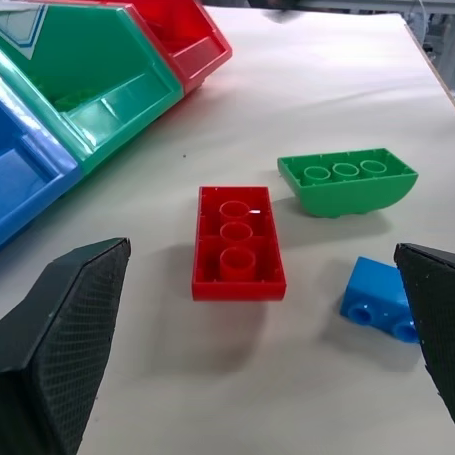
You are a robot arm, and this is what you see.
Operator: The blue block at (374, 302) stays put; if you carried the red block at (237, 257) there, would you move it right or left across the image?
Robot: Right.
Operator: is the red block at (237, 257) less than 2 cm across
(yes/no)
Robot: No.
